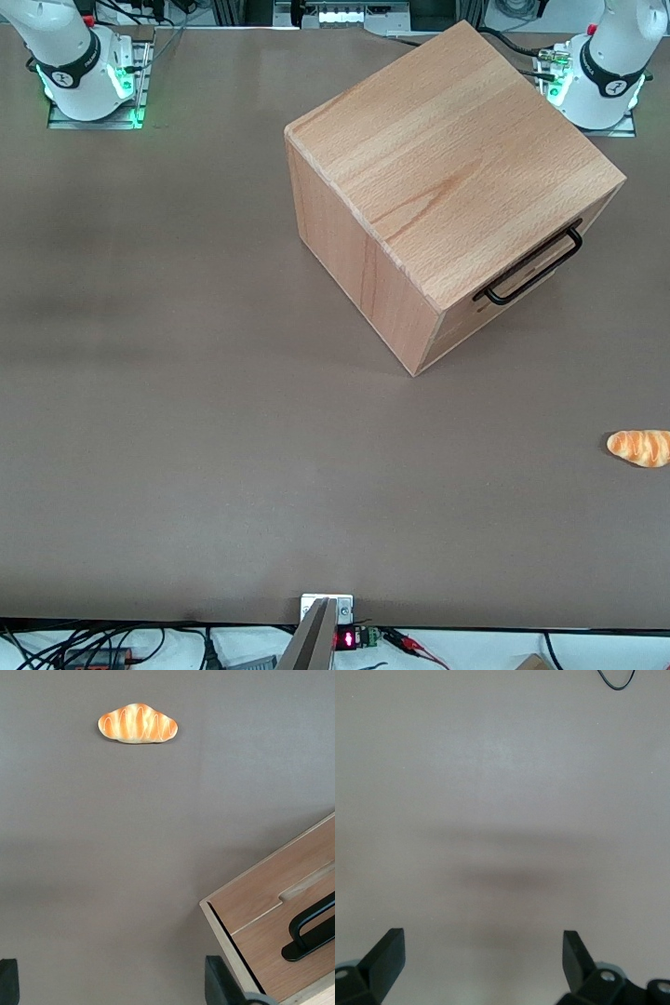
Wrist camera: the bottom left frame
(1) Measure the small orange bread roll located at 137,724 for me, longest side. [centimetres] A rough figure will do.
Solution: About 14 centimeters.
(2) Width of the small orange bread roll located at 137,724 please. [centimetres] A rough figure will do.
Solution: About 6 centimeters.
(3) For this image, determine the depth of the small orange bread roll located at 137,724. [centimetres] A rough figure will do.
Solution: About 54 centimeters.
